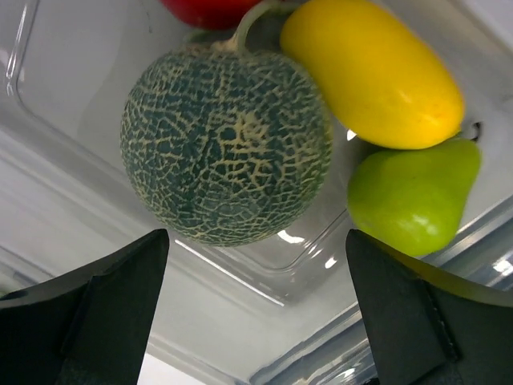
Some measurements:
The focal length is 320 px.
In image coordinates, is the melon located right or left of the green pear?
Left.
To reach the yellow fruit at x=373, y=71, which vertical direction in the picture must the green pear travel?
Up.
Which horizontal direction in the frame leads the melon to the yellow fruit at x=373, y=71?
Right.
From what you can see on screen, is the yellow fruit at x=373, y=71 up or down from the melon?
Up.
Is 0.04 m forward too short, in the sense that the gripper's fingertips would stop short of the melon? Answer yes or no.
No.
